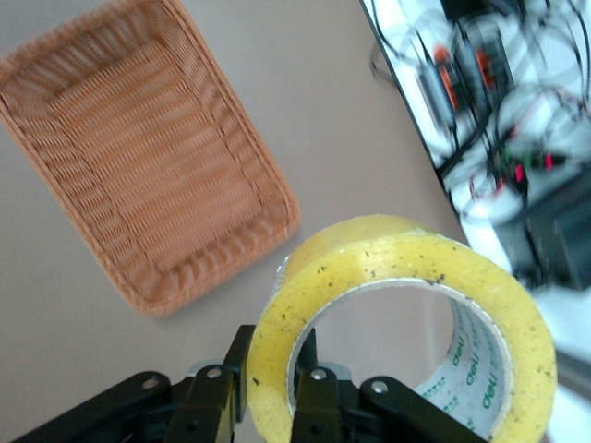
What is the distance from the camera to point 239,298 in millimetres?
524

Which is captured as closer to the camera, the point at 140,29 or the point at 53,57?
the point at 53,57

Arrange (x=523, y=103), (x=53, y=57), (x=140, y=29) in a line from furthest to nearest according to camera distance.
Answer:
(x=523, y=103)
(x=140, y=29)
(x=53, y=57)

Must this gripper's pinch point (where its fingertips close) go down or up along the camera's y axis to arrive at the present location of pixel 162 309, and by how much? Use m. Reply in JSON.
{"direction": "down", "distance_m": 0.042}

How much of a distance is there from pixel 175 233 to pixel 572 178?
612 millimetres

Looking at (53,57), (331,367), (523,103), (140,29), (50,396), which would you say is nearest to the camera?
(331,367)

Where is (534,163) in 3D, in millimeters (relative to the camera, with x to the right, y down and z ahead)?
(390, -102, 587)

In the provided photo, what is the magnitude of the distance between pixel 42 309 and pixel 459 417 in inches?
20.81

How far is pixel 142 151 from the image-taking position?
481 millimetres

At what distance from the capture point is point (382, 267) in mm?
123

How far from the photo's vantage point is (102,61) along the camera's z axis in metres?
0.45

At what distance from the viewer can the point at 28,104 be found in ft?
1.41

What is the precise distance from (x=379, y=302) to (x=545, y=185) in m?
0.35

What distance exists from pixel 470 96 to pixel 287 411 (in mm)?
582

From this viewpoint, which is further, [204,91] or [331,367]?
[204,91]

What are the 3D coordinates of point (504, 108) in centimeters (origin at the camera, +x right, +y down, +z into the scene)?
(33.6, -19.1, 57.8)

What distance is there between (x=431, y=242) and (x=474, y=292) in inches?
0.88

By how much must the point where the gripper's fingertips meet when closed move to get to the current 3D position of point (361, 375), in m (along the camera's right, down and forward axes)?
(0.111, 0.177, 0.404)

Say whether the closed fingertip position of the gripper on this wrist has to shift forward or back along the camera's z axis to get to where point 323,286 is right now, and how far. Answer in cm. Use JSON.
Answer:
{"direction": "back", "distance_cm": 3.8}

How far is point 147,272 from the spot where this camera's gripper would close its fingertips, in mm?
367

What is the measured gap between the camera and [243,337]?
15.0 centimetres

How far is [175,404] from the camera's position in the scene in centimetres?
11.0

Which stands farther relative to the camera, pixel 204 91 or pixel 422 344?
pixel 422 344

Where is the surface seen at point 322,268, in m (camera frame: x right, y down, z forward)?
(0.008, 0.015, 0.125)

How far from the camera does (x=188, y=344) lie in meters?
0.52

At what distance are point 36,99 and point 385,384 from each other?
521mm

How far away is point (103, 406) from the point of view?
0.10m
